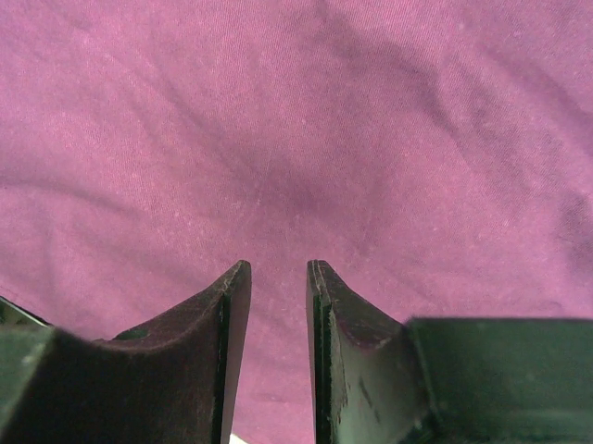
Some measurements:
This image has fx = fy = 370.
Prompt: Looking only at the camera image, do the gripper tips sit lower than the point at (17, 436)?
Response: no

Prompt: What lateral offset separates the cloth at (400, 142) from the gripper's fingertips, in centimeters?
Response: right: 5.4 centimeters

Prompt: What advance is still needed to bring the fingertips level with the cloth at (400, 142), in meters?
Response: 0.045 meters

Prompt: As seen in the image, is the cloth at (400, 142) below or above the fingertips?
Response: above

